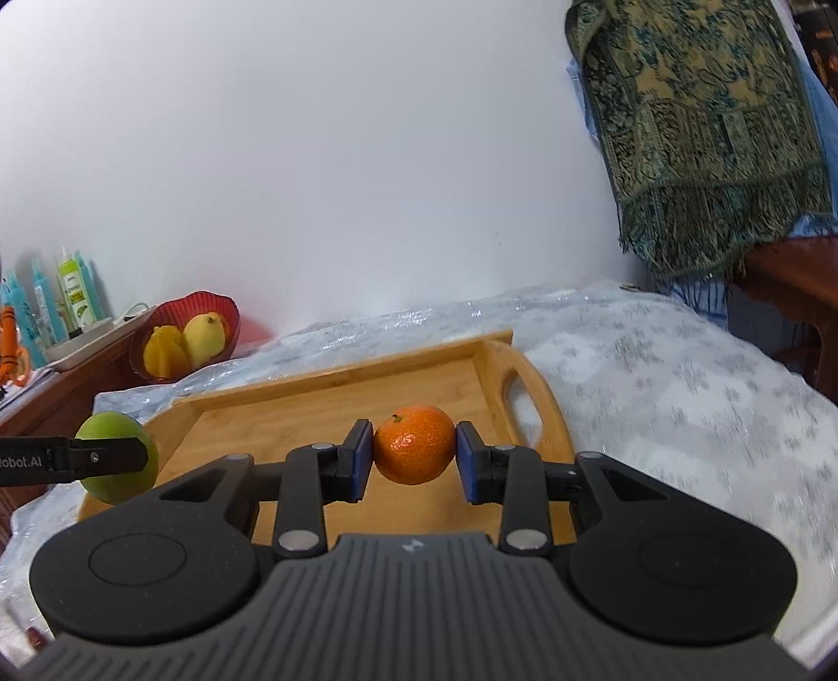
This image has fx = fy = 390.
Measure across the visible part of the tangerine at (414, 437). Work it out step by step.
True span: about 2.9 cm
Edge pixels: (414, 405), (414, 484)
Apparent span = 484 - 405 = 79 px
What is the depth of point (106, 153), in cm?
60.6
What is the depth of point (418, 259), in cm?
68.3
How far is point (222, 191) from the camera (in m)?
0.645
